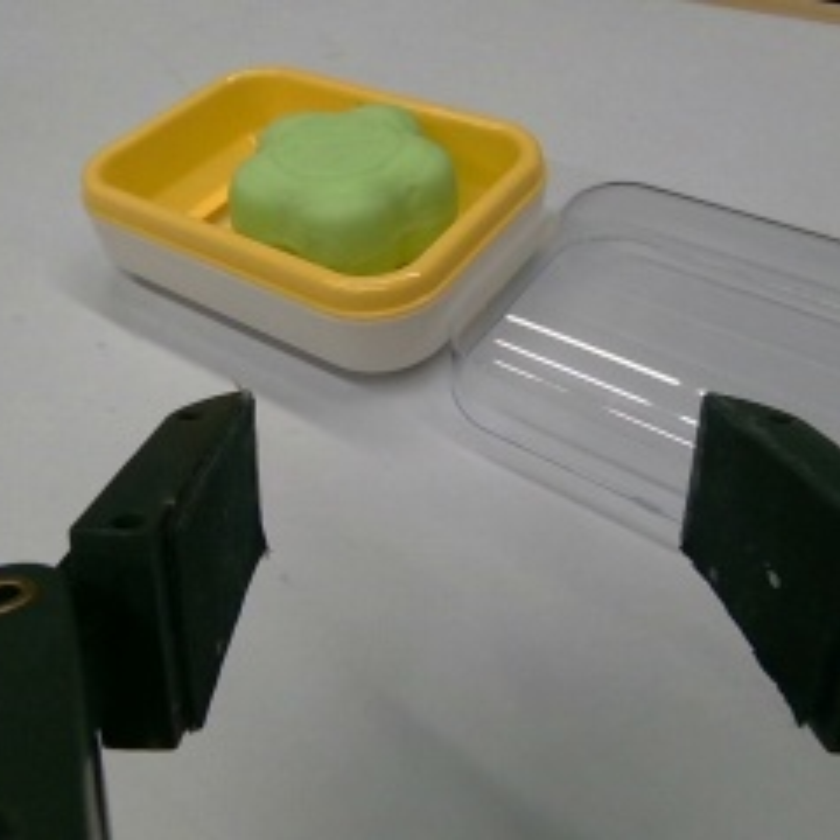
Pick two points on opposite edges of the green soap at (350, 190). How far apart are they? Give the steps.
True size ≈ 6.1 cm
Edges: (232, 190), (453, 190)
Size in pixels = 453 - 232 = 221 px
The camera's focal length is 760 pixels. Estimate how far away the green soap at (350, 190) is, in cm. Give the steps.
Depth = focal length × true size / size in pixels = 760 × 6.1 / 221 = 21.0 cm
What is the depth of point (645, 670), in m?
0.155
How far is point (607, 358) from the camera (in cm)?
21.3
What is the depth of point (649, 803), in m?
0.139
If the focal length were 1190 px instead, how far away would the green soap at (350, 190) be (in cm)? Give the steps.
Depth = focal length × true size / size in pixels = 1190 × 6.1 / 221 = 32.8 cm
